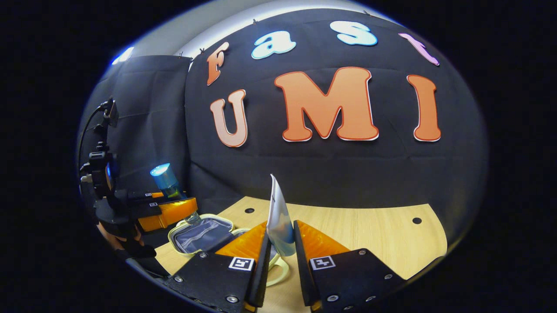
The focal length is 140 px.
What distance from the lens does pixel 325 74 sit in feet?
1.333

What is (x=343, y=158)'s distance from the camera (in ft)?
1.642

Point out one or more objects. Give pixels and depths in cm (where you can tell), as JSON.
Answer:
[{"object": "bottle", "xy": [167, 180]}, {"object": "wooden table", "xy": [370, 234], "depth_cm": 39.5}, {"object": "open suitcase", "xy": [204, 234], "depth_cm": 45.6}]

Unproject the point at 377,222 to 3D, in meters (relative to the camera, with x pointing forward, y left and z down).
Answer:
(0.449, -0.431, 0.312)

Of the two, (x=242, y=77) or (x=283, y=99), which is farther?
(x=242, y=77)

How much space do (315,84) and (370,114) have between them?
23.3cm

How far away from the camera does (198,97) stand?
76.9 centimetres

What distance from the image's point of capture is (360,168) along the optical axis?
1.594 feet

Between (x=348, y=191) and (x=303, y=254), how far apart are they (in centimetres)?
56.2

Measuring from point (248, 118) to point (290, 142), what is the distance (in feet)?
0.781

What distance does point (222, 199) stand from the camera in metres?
0.906

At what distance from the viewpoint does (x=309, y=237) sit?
104mm

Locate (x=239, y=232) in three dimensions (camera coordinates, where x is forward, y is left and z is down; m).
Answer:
(0.464, 0.158, 0.322)

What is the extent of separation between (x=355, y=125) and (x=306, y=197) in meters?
0.438

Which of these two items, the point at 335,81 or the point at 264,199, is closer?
the point at 335,81

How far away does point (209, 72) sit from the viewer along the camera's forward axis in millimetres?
672

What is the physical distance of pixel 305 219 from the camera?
1.953ft

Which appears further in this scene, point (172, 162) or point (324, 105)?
point (172, 162)
